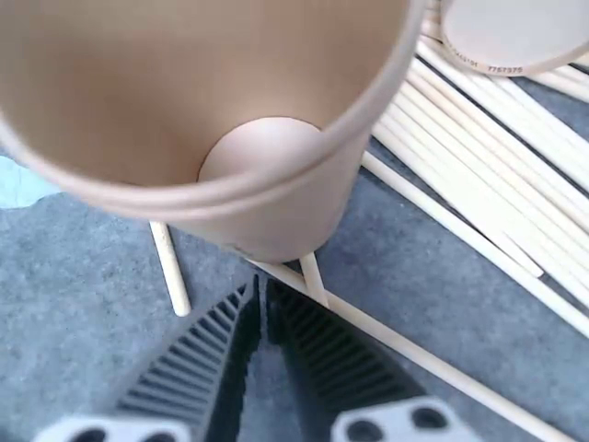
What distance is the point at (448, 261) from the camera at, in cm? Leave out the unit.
13.8
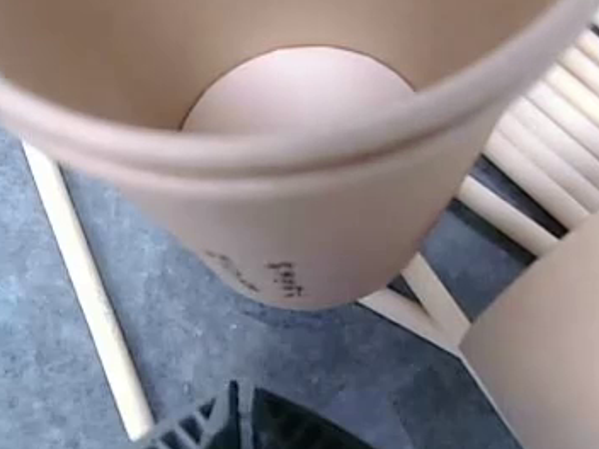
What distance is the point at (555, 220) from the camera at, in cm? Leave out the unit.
16.8
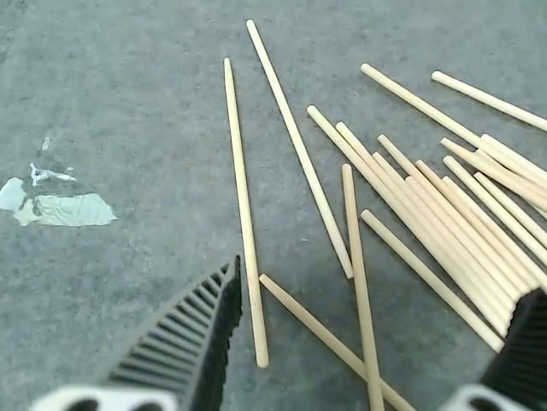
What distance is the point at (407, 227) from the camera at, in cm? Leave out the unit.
17.8
